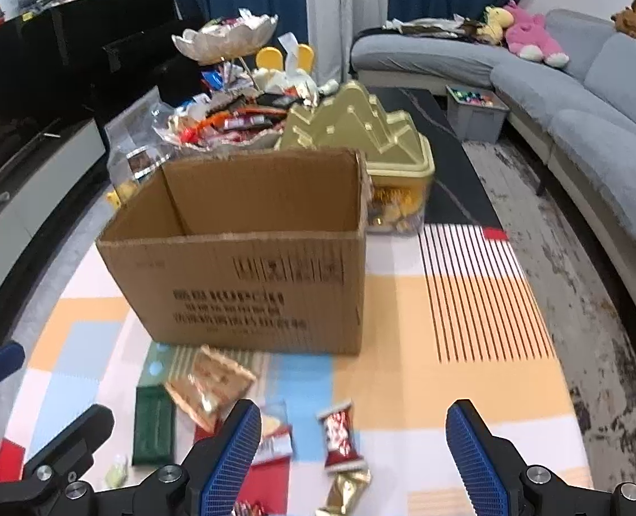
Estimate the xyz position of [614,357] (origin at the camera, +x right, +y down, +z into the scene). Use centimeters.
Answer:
(80.5, 23.9, 66.7)

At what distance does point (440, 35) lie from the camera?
1.66 m

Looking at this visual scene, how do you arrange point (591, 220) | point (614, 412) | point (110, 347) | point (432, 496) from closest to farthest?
point (432, 496) → point (110, 347) → point (614, 412) → point (591, 220)

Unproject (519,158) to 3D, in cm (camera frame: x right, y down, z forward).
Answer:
(94.8, -51.8, 143.4)

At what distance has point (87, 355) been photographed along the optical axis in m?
0.36

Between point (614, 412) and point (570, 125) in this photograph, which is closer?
point (614, 412)

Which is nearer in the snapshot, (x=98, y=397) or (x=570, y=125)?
(x=98, y=397)

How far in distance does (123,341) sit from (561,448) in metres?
0.50

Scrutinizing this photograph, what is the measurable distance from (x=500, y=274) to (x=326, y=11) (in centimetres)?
238.1

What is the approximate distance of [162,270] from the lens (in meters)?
0.27

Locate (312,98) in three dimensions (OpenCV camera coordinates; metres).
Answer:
(-0.016, -0.291, 0.588)

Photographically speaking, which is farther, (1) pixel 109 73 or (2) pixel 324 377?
(1) pixel 109 73

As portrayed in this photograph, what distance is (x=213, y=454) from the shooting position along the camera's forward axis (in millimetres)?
82

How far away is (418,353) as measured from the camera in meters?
0.33

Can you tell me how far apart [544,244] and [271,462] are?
1113 millimetres

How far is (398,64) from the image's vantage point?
160.8 centimetres

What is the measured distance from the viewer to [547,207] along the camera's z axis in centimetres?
114.6

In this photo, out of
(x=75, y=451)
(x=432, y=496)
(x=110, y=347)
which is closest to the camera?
(x=75, y=451)

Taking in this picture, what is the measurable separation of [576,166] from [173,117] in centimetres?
113.6

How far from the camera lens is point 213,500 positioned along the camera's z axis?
0.07 metres

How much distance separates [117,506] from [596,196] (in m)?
1.17

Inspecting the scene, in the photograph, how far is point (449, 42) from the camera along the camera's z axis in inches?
63.43

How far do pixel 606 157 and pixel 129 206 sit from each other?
1078mm
